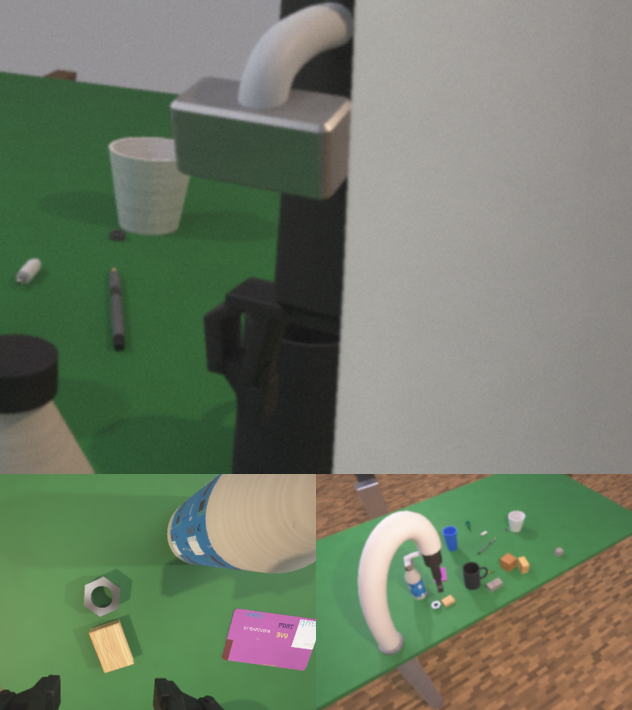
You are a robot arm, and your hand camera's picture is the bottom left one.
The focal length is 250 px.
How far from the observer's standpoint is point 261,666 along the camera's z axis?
0.276m

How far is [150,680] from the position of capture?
0.851 feet

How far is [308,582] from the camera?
0.270 meters

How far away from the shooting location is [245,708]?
0.281 m

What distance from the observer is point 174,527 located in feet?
0.692

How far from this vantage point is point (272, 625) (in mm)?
270

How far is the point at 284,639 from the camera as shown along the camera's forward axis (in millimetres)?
274

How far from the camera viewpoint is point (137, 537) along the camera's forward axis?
23.7 cm

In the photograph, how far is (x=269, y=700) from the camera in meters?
0.284
